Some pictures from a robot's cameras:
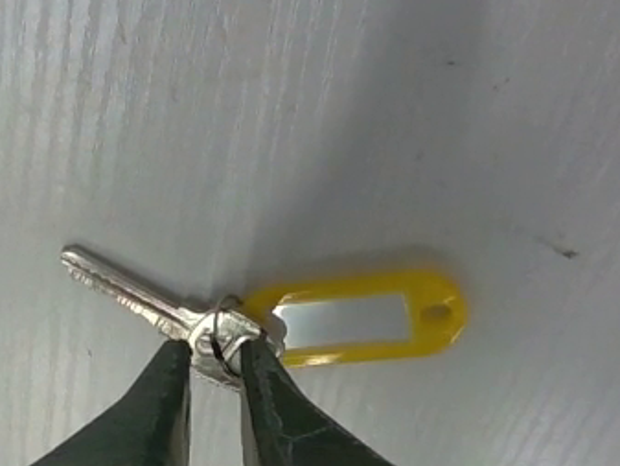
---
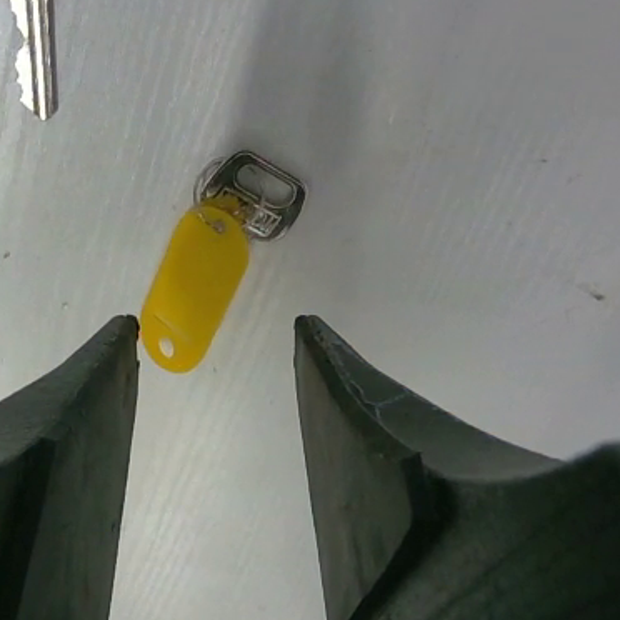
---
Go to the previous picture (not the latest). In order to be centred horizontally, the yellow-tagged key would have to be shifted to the left.
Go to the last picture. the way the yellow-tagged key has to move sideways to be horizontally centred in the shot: right.
